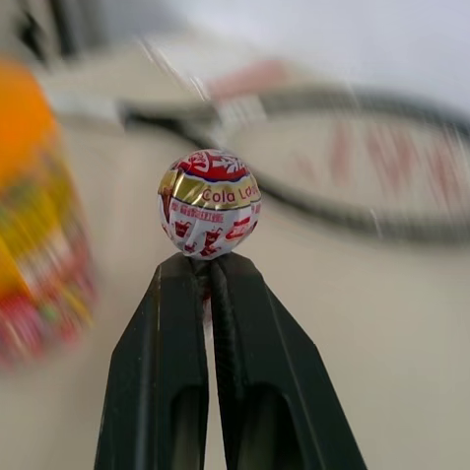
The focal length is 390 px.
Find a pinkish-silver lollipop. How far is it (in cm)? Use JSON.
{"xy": [209, 203], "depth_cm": 8.3}
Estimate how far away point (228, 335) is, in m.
0.067
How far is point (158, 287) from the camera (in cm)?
7.9
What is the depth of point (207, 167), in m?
0.087
